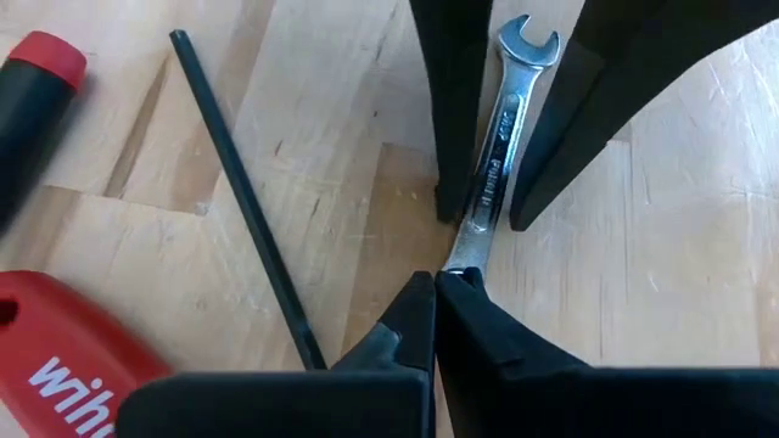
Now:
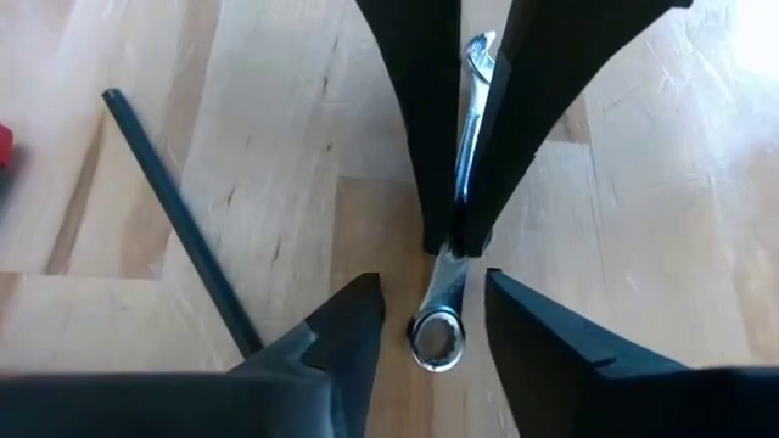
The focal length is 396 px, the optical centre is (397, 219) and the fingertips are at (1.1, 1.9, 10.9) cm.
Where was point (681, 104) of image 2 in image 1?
[728, 115]
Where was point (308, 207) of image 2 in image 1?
[349, 168]
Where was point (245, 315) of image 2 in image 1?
[281, 261]
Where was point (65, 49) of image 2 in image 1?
out of view
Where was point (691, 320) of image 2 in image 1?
[708, 328]
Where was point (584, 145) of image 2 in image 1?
[625, 143]
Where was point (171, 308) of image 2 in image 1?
[213, 244]
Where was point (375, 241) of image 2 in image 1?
[410, 207]
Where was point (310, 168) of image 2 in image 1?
[356, 132]
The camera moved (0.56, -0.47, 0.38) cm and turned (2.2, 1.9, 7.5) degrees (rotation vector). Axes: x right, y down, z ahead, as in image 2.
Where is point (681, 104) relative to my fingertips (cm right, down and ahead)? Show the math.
Match in image 1: (728, 115)
Lens distortion: small
Corrected for the turn = (728, 115) rotated by (-2.2, -1.9, -7.5) degrees = (688, 94)
Shift in y = 94 - 104 = -10 px
Pixels from centre = 94 - 219 = -125 px
Depth = (focal length * move down - pixels from centre * move ahead) / shift = (396 * (-0.47) - (-125) * 0.38) / (-10) = (-186.12 - (-47.5)) / (-10) = -138.62 / (-10) = 13.9 cm
Right of the camera = (x - centre x) * depth / focal length = (681 - 397) * 13.9 / 396 = 10.0 cm
Down from the camera = (y - centre y) * depth / focal length = (104 - 219) * 13.9 / 396 = -4.0 cm
Offset = (right, down, depth) - fingertips = (10.0, -4.0, 13.9) - (1.1, 1.9, 10.9) = (8.9, -5.9, 3.0) cm
Would the fingertips close on that exact spot? no
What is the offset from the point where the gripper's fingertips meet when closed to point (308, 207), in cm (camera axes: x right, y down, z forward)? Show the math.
Match in image 1: (349, 168)
Lens distortion: small
Corrected for the turn = (349, 168) rotated by (-2.2, -1.9, -7.5) degrees = (331, 191)
Shift in x = 331 - 308 = 23 px
Pixels from centre = 331 - 397 = -66 px
Depth = (focal length * move right - pixels from centre * move ahead) / shift = (396 * 0.56 - (-66) * 0.38) / 23 = (221.76 - (-25.08)) / 23 = 246.84 / 23 = 10.7 cm
Right of the camera = (x - centre x) * depth / focal length = (308 - 397) * 10.7 / 396 = -2.4 cm
Down from the camera = (y - centre y) * depth / focal length = (207 - 219) * 10.7 / 396 = -0.3 cm
Offset = (right, down, depth) - fingertips = (-2.4, -0.3, 10.7) - (1.1, 1.9, 10.9) = (-3.5, -2.2, -0.2) cm
Would the fingertips close on that exact spot? no
